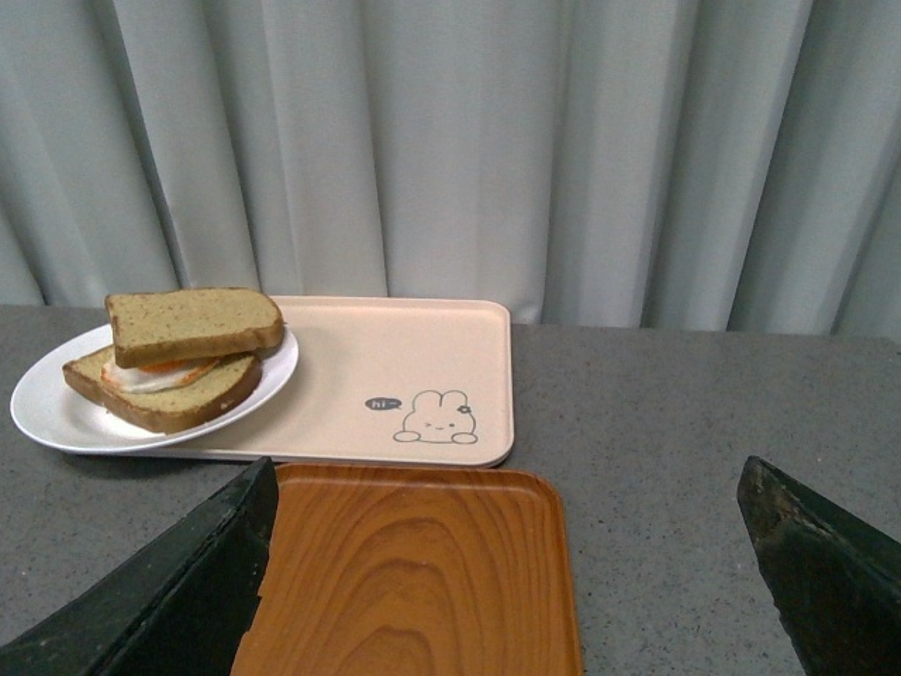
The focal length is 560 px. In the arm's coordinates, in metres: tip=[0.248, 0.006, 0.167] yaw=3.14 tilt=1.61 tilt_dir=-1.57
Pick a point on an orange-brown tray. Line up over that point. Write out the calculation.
Orange-brown tray: pixel (404, 571)
Where the gripper would land: below the picture
Gap right in the picture: about -0.045 m
Gap up in the picture: about 0.169 m
Picture right, in the arm's axes = (cos(yaw), sin(yaw)) = (cos(3.14), sin(3.14)) = (-1.000, 0.002)
Picture up, in the arm's axes = (-sin(yaw), cos(yaw)) = (-0.002, -1.000)
Move = gap right * picture right + gap up * picture up = -0.045 * (-1.000, 0.002) + 0.169 * (-0.002, -1.000) = (0.045, -0.169) m
New position = tip + move = (0.248, 0.006) + (0.045, -0.169) = (0.293, -0.163) m
Length of the move = sqrt(0.045^2 + (-0.169)^2) = 0.175 m
Lined up before the move (within 0.02 m)? 0.175 >= 0.02, so no
